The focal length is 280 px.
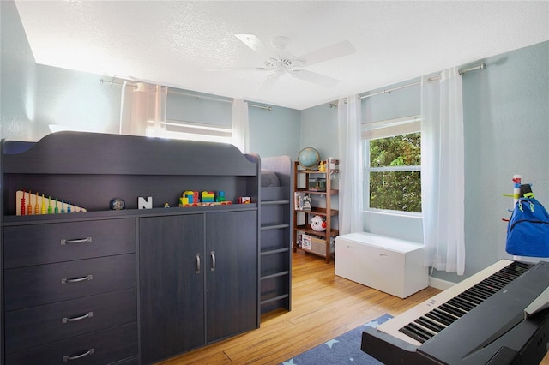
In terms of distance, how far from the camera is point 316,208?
15.3 ft

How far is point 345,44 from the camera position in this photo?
6.30 feet

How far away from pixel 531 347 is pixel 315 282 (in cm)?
269

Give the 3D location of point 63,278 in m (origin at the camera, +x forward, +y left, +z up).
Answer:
(1.59, 1.20, -0.54)

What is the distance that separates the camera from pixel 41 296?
1.53m

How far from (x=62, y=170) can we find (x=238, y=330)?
1.68m

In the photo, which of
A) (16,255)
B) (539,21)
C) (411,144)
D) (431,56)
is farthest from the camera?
(411,144)

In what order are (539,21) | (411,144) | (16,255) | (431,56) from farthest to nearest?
(411,144) > (431,56) > (539,21) > (16,255)

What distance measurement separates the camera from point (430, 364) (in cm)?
72

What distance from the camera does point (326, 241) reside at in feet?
13.4

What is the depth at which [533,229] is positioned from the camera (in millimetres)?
1731

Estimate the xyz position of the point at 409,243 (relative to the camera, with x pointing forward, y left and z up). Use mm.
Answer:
(3262, -1571, -713)

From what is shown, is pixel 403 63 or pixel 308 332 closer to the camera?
pixel 308 332

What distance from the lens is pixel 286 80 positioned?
137 inches

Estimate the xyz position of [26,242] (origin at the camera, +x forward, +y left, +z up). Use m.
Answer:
(1.50, 1.33, -0.32)

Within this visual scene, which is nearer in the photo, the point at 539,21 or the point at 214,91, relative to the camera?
the point at 539,21

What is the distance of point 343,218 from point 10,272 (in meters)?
3.45

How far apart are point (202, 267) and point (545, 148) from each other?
119 inches

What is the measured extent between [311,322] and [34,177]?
228 centimetres

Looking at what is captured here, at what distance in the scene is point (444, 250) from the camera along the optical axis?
298 cm

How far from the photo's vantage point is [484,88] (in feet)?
9.12

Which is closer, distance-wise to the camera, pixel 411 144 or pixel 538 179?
pixel 538 179

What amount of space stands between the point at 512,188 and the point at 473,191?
1.03ft
